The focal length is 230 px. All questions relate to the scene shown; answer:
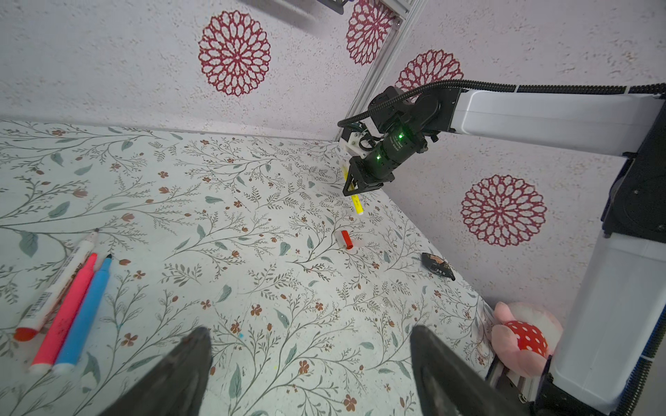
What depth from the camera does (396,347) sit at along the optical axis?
393 millimetres

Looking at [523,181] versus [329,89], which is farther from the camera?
[329,89]

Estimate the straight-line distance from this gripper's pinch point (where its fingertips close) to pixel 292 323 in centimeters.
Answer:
27.9

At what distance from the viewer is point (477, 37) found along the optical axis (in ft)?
1.91

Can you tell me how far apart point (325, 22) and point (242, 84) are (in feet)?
0.85

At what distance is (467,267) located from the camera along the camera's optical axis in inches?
25.78

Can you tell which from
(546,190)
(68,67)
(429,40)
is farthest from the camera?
(429,40)

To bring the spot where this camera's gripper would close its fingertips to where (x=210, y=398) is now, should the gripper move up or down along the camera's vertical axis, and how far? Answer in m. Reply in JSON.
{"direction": "down", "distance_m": 0.146}

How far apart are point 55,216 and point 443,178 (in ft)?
2.69

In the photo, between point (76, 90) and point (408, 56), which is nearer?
point (76, 90)

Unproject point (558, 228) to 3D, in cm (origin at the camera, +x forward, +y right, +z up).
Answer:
(51.6, 54.3, -4.8)

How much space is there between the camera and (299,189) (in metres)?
0.58

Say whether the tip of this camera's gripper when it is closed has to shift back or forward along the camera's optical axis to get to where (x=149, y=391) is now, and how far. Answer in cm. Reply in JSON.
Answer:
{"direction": "back", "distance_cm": 3.2}

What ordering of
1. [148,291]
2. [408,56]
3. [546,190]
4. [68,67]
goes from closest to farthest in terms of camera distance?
[148,291]
[68,67]
[546,190]
[408,56]

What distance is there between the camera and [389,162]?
17.53 inches

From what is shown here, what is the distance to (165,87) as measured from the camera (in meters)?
0.51

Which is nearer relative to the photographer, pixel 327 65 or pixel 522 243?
pixel 522 243

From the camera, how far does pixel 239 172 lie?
20.82 inches

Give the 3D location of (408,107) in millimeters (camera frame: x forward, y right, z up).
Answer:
(399, 163, 158)

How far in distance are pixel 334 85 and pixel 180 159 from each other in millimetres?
511

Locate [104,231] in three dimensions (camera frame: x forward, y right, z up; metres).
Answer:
(0.324, -0.290, -0.034)

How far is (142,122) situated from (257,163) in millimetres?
258

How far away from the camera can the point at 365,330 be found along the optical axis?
390 millimetres

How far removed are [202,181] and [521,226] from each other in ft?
2.41

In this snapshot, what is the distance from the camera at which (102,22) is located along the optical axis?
1.293ft

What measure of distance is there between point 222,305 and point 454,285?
1.783 feet

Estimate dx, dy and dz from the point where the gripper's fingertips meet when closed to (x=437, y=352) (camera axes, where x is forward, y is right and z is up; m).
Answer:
(-0.019, 0.041, 0.007)
